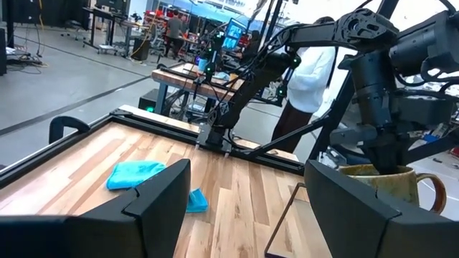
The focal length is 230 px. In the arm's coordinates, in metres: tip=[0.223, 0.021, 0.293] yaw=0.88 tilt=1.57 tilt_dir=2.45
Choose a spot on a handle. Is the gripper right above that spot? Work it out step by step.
Handle: at (440, 198)
Where the gripper would land: below the image
Offset right in the image ~ 0.327 m
Offset up in the image ~ 0.188 m
Image right, in the arm's axes = (cos(yaw), sin(yaw)) = (cos(0.88), sin(0.88)) = (0.637, 0.771)
Image up, in the arm's axes = (-sin(yaw), cos(yaw)) = (-0.771, 0.637)
Move = offset right * image right + offset up * image up = 0.327 * (0.637, 0.771) + 0.188 * (-0.771, 0.637) = (0.063, 0.372) m
New position = tip + move = (0.223, 0.021) + (0.063, 0.372) = (0.286, 0.393) m
Distance to move = sqrt(0.063**2 + 0.372**2) = 0.377 m
Lined up (within 0.02 m)? 0.377 >= 0.02, so no
